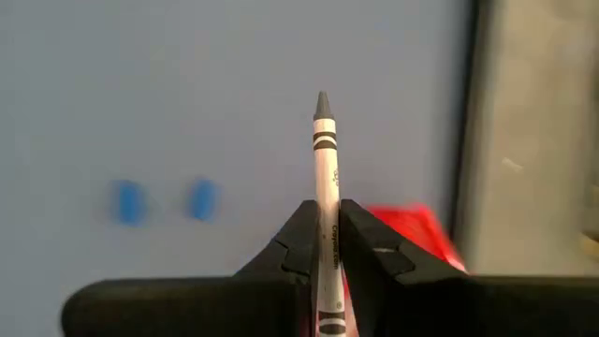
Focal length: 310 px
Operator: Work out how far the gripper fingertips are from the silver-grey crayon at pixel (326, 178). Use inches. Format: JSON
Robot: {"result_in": 0.7}
